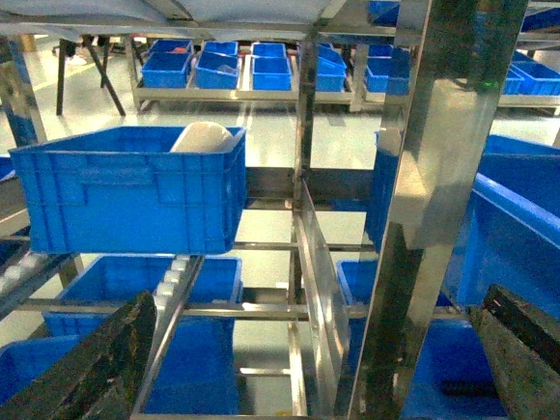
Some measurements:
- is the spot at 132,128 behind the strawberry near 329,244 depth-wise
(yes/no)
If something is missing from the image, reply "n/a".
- n/a
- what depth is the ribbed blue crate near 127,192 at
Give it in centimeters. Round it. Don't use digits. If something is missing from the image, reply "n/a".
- Fifty-eight centimetres
